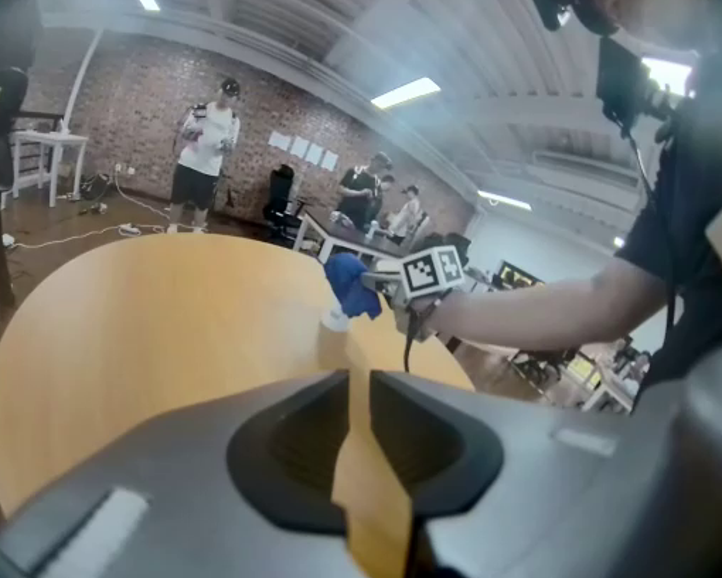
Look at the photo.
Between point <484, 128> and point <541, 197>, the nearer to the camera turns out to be point <484, 128>.
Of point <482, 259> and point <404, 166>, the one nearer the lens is point <404, 166>.
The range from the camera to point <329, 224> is 175 centimetres.
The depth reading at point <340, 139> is 294 centimetres.
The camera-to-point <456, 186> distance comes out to 442 centimetres.
